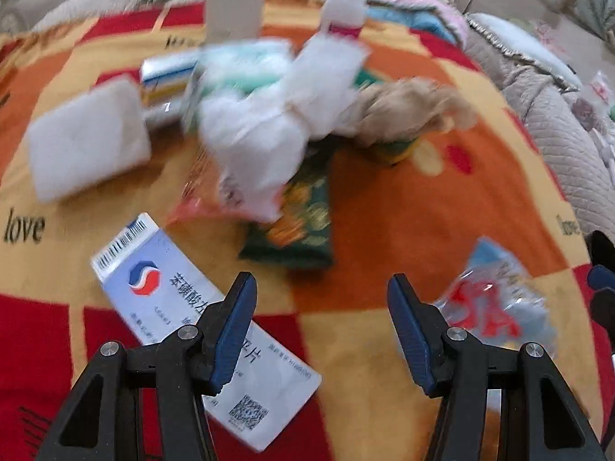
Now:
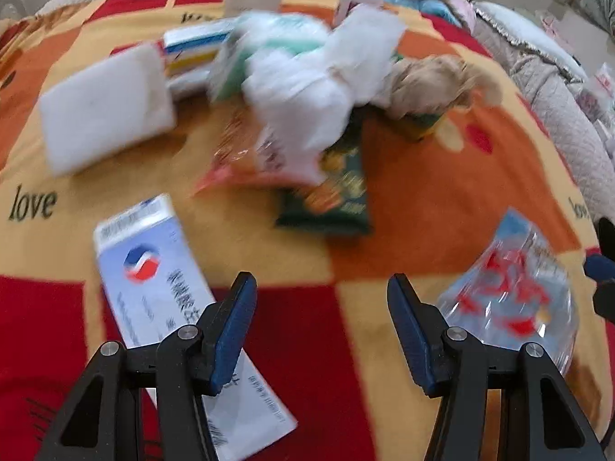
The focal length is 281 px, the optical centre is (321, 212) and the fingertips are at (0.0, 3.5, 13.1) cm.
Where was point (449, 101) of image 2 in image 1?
[419, 126]
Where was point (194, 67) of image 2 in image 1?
[170, 98]
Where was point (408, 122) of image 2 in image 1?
[379, 148]
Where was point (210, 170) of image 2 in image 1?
[180, 203]
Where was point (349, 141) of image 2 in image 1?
[315, 172]
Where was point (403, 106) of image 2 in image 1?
[371, 133]
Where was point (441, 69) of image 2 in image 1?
[409, 94]
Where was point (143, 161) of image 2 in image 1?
[122, 191]
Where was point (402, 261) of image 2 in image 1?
[368, 291]
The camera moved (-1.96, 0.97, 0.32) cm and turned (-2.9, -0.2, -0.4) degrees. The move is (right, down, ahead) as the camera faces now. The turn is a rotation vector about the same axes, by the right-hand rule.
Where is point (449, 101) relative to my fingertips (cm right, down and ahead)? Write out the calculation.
In image 1: (419, 126)
Lens distortion: too large to triangulate
Estimated depth ≈ 15.3 cm
Right of the camera ≈ 8.0 cm
Down from the camera ≈ -7.0 cm
From the fingertips = (right, down, depth) - fingertips = (8.0, -7.0, 15.3) - (0.0, 3.5, 13.1) = (8.0, -10.5, 2.2) cm
Would closing now pinch that exact spot? no
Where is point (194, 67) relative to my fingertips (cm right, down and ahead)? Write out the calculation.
In image 1: (170, 98)
Lens distortion: too large to triangulate
Estimated depth ≈ 16.9 cm
Right of the camera ≈ -9.2 cm
Down from the camera ≈ -10.5 cm
From the fingertips = (right, down, depth) - fingertips = (-9.2, -10.5, 16.9) - (0.0, 3.5, 13.1) = (-9.2, -14.0, 3.8) cm
Would closing now pinch that exact spot? no
